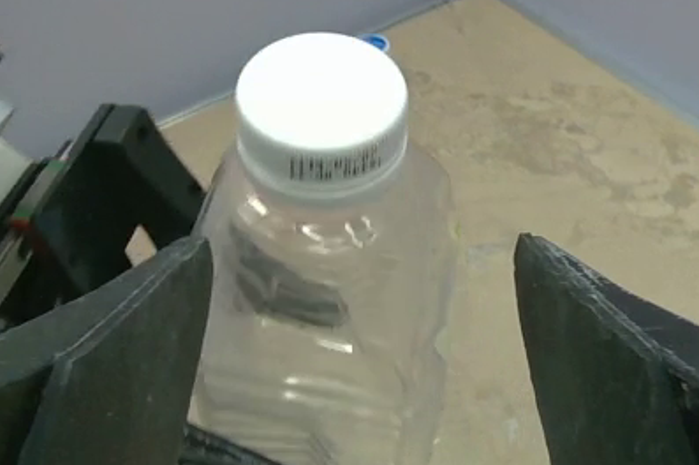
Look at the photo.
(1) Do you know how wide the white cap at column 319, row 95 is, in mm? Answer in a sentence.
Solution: A gripper closing on the white cap at column 319, row 95 needs an opening of about 36 millimetres.
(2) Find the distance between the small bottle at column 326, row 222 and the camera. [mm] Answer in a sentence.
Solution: The small bottle at column 326, row 222 has a depth from the camera of 160 millimetres.
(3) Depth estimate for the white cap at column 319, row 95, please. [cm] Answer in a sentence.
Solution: The white cap at column 319, row 95 appears at a camera distance of 15.4 centimetres.
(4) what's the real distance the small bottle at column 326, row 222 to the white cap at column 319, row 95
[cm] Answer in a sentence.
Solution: The segment joining the small bottle at column 326, row 222 and the white cap at column 319, row 95 has a length of 2.9 centimetres.
